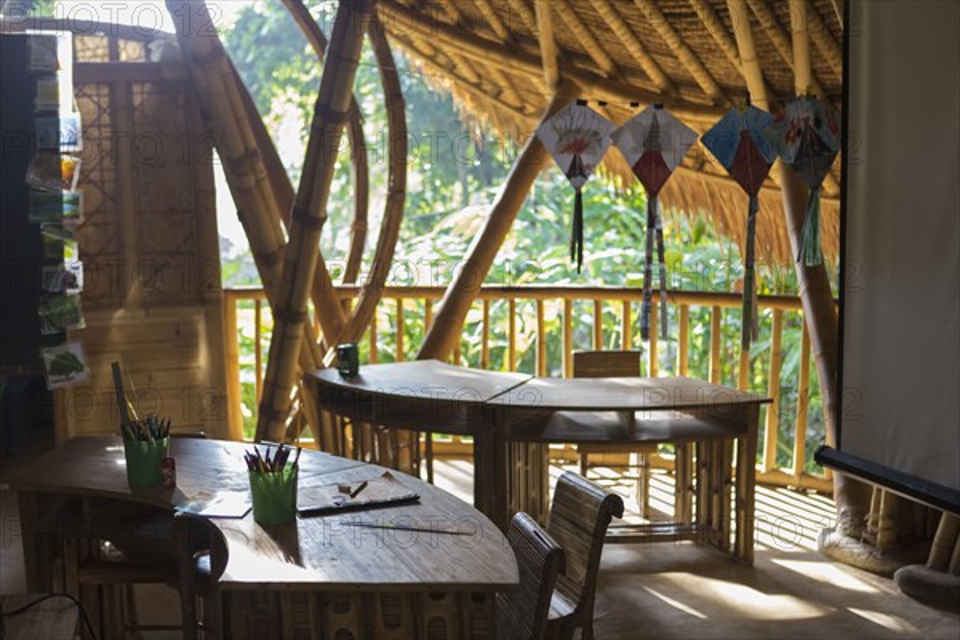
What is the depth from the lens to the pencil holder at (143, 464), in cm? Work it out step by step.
Edge pixels: (146, 440), (146, 489)
Real size across the view ≈ 12.0 cm
Size in pixels = 489 − 440 = 49 px
Focal length ≈ 1110 px
Depth = focal length × real size ÷ size in pixels = 1110 × 12.0 ÷ 49 = 271.8 cm
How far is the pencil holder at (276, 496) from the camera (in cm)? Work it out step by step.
Edge pixels: (286, 465), (286, 525)
Real size across the view ≈ 13.1 cm
Size in pixels = 525 − 465 = 60 px
Depth = focal length × real size ÷ size in pixels = 1110 × 13.1 ÷ 60 = 242.3 cm
